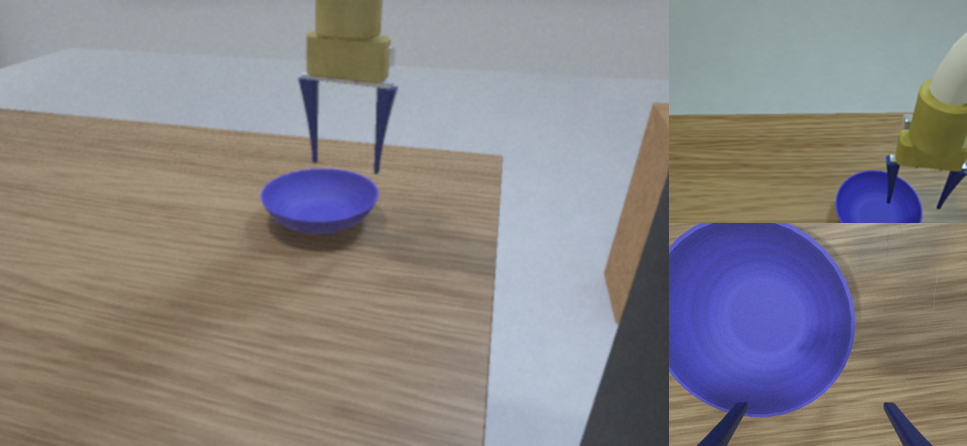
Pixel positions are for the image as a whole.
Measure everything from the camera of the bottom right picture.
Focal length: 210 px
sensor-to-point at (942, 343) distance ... 22 centimetres
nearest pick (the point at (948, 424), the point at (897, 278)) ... the point at (897, 278)
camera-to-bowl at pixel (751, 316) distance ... 21 centimetres
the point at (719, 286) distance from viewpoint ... 20 centimetres
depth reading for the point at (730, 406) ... 19 centimetres
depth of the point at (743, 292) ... 20 centimetres
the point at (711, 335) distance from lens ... 21 centimetres
